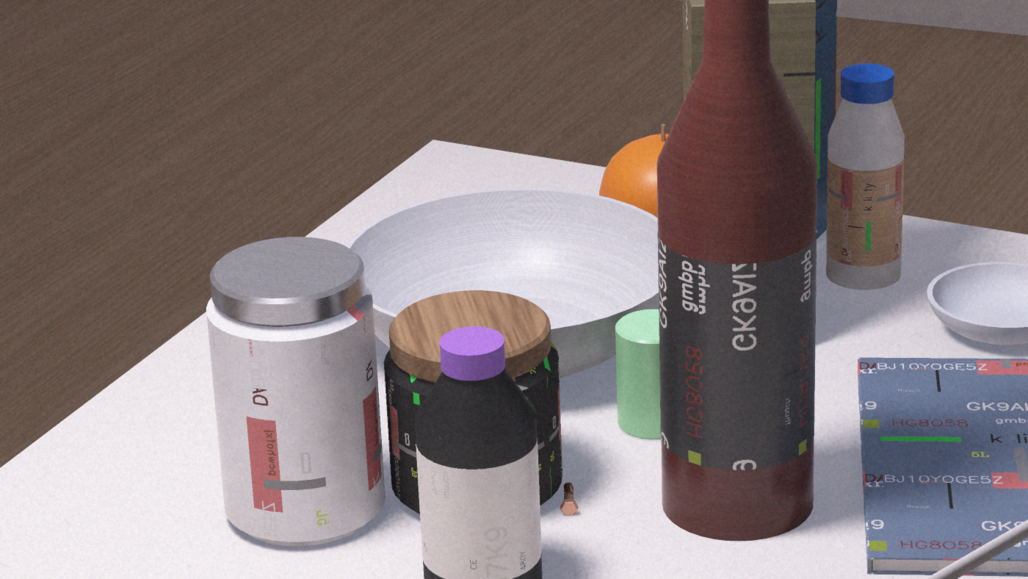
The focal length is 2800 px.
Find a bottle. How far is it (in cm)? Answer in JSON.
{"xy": [865, 182], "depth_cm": 159.9}
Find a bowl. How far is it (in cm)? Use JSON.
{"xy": [522, 258], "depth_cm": 163.3}
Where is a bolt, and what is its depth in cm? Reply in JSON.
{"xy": [568, 500], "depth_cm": 140.3}
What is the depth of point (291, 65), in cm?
441.3
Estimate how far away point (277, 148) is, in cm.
410.8
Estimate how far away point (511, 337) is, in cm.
137.7
